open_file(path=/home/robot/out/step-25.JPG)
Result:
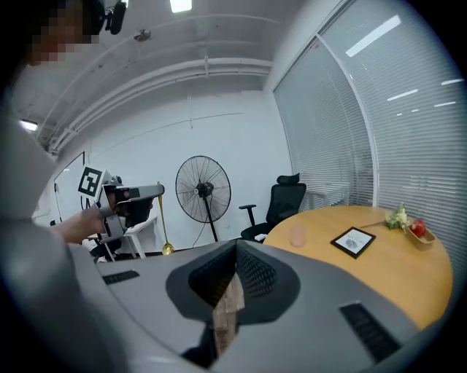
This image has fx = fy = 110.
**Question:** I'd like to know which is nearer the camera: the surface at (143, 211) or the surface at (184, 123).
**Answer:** the surface at (143, 211)

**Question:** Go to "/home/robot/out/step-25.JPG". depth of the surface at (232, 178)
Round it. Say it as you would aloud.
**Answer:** one hundred sixty-four centimetres

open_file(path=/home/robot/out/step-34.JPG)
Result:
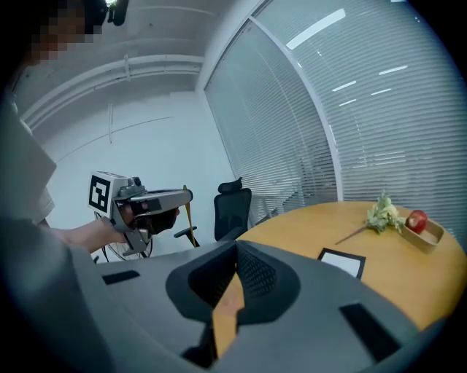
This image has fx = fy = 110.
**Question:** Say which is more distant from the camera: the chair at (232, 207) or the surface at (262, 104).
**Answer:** the chair at (232, 207)

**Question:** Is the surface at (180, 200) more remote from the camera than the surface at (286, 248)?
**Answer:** no

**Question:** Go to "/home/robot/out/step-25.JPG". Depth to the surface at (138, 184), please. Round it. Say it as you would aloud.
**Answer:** one hundred forty-eight centimetres

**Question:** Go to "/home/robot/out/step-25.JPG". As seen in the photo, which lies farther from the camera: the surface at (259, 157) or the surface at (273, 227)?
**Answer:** the surface at (259, 157)

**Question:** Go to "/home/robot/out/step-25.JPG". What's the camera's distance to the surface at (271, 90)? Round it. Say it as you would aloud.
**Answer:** one hundred thirty-seven centimetres

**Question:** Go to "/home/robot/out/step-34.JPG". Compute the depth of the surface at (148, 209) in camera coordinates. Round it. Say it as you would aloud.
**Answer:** fifteen centimetres

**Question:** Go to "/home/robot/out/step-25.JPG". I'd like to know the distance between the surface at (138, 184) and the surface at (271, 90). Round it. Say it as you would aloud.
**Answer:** two hundred sixty-six centimetres

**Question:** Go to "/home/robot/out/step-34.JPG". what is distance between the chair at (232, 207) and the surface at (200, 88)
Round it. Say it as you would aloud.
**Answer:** one hundred seventy-six centimetres

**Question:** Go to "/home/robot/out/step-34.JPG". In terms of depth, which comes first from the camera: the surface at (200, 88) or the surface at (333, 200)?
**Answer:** the surface at (333, 200)

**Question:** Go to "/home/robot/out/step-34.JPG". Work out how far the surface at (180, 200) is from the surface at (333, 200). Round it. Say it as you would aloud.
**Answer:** eighty-three centimetres

